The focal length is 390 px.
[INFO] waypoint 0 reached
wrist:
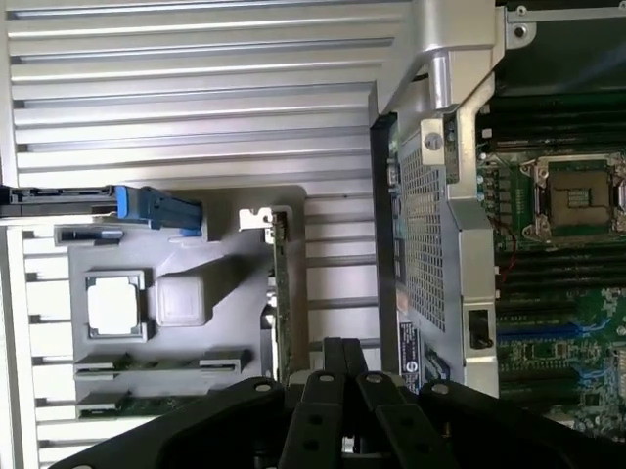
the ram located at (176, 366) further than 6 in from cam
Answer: Yes
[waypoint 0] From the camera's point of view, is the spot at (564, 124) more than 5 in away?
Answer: Yes
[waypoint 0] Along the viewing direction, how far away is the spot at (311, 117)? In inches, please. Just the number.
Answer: 14.0
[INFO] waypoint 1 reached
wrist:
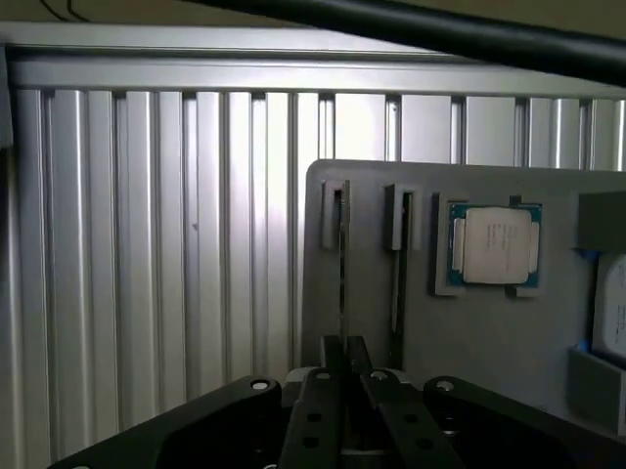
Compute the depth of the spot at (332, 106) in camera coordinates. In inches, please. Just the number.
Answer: 9.0
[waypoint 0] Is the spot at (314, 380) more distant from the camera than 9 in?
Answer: No
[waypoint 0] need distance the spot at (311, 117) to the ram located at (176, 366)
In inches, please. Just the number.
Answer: 10.1
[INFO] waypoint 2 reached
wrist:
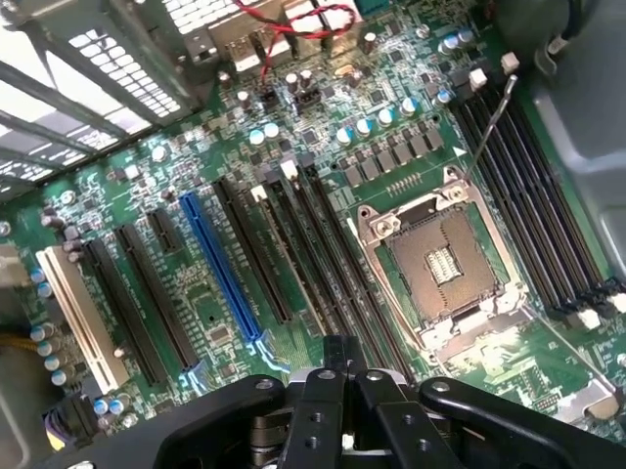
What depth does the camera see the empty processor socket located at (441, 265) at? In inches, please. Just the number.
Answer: 8.9
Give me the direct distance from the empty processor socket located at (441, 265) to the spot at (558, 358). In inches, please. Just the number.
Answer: 3.5
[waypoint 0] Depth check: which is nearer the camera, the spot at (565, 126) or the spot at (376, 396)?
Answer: spot at (376, 396)
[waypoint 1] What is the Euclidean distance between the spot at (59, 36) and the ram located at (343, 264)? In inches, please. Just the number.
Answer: 8.1
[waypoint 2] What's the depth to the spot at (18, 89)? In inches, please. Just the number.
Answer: 5.6
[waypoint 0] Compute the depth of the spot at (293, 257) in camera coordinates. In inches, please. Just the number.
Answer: 13.9
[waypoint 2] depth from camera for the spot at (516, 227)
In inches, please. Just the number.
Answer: 8.7
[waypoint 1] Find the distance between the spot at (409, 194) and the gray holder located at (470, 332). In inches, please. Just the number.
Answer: 3.7
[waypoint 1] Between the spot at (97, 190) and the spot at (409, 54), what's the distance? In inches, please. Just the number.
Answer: 7.9
